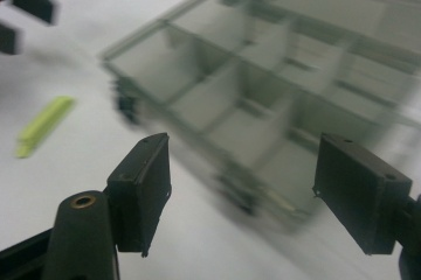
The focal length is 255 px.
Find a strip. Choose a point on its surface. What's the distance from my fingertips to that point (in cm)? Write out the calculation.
Where the fingertips would meet: at (239, 154), depth ~ 11.2 cm
Strip: at (44, 124), depth ~ 22.0 cm
Ahead = object depth - fingertip depth = 22.0 - 11.2 = 10.8 cm
Right of the fingertips ~ -16.1 cm
Down from the fingertips ~ -2.0 cm
Straight-line distance = sqrt(ahead**2 + right**2 + down**2) = sqrt(10.8**2 + (-16.1)**2 + (-2.0)**2) = 19.5 cm
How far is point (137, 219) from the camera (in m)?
0.069
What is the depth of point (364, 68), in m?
0.188
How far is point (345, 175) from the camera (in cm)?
8.0
